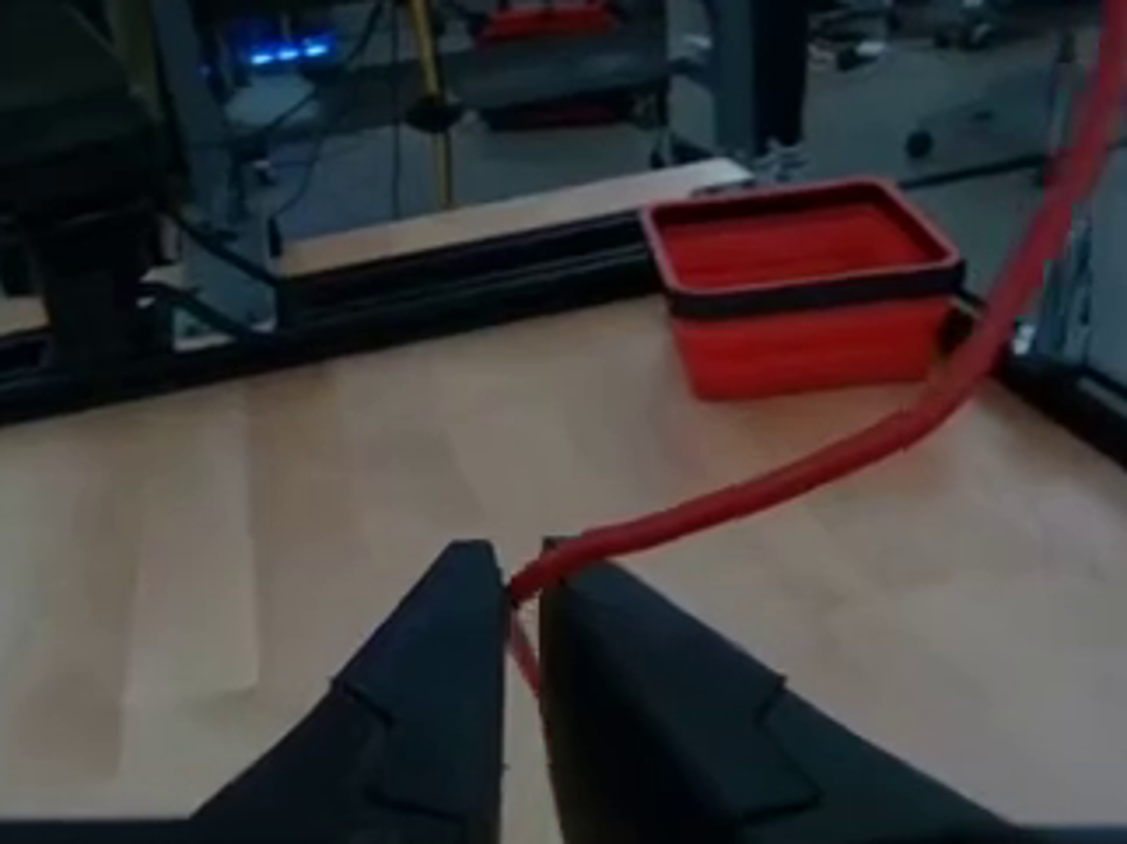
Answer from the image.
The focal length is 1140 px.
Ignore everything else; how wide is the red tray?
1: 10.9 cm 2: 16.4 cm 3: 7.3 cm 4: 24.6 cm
1
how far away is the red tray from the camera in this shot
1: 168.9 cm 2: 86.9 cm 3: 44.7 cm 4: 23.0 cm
3
